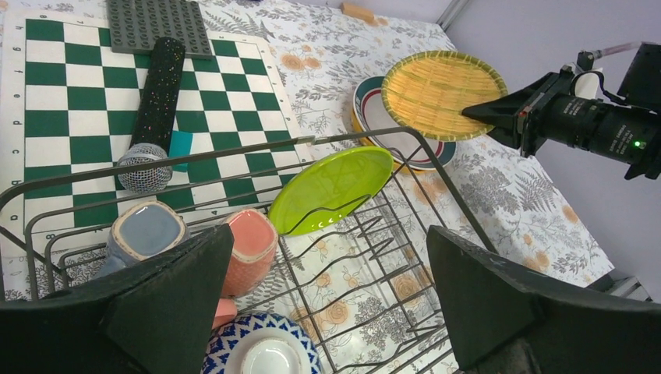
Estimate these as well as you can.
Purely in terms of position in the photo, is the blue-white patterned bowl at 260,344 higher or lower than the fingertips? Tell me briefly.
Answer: In the photo, the blue-white patterned bowl at 260,344 appears lower than the fingertips.
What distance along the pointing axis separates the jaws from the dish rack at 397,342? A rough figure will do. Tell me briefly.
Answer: Around 3 centimetres to go.
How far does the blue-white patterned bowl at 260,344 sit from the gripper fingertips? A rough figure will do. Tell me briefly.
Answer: Estimated at 16 centimetres.
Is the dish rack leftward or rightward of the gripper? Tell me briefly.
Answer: Easy: right.
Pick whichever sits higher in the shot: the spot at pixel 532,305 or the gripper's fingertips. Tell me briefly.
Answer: In the shot, the gripper's fingertips appear higher than the spot at pixel 532,305.
